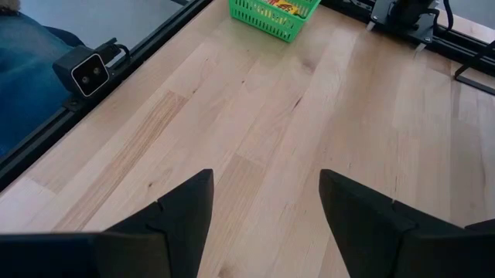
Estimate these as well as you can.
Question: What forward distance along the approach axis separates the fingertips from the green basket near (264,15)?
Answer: 38.0 centimetres

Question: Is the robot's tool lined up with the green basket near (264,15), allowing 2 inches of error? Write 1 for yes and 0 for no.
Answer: 0

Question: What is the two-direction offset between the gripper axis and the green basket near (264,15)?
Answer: right: 1.9 centimetres, up: 10.0 centimetres

